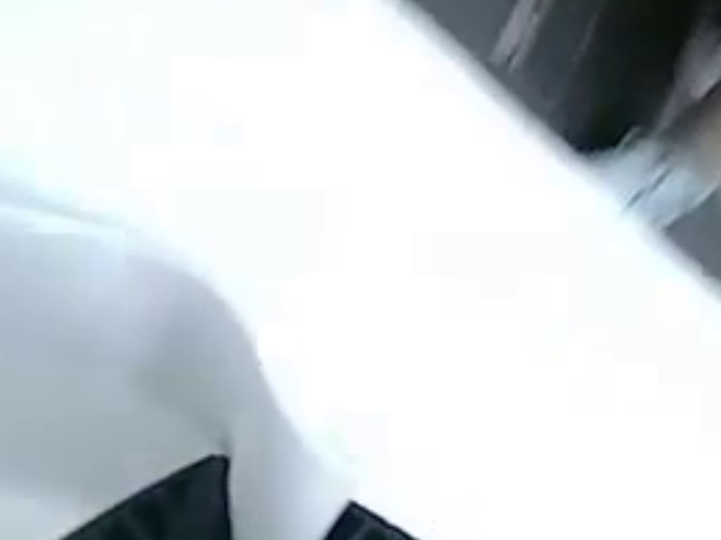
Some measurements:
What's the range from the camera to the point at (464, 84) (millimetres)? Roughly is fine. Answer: 382mm or so.
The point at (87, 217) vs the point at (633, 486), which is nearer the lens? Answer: The point at (87, 217), it seems.
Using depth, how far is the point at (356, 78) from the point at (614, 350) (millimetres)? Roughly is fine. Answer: Close to 115mm.
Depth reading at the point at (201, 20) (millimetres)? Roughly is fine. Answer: It's about 338mm away.
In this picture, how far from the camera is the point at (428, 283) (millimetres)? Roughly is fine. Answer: Its depth is about 354mm.
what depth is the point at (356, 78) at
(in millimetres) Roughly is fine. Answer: About 360mm.
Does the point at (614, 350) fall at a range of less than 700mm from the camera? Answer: yes
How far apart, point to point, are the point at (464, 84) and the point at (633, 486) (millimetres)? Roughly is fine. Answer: roughly 131mm
